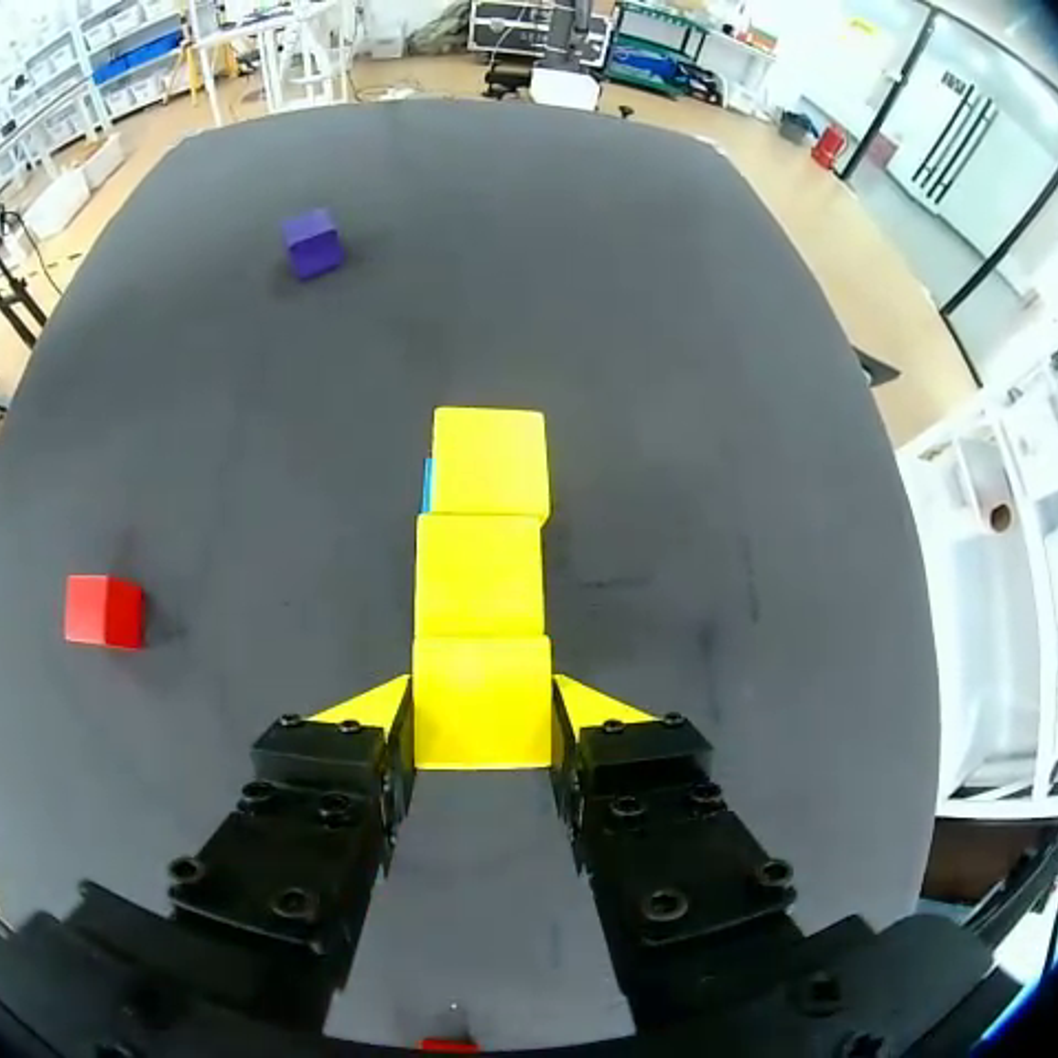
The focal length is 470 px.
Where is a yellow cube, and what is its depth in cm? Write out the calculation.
Position in the image: (488, 450)
Edges: (434, 462), (548, 467)
Size in pixels = √((548 - 434)² + (467 - 462)²) = 114 px
True size ≈ 3.0 cm
Distance from the camera = focal length · true size / size in pixels = 470 · 3.0 / 114 = 12.4 cm
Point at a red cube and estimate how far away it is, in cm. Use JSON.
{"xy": [111, 629], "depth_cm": 14.5}
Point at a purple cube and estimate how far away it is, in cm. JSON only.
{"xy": [311, 236], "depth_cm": 22.5}
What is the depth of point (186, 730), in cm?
15.7
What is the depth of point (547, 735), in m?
0.093
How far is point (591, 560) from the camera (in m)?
0.207
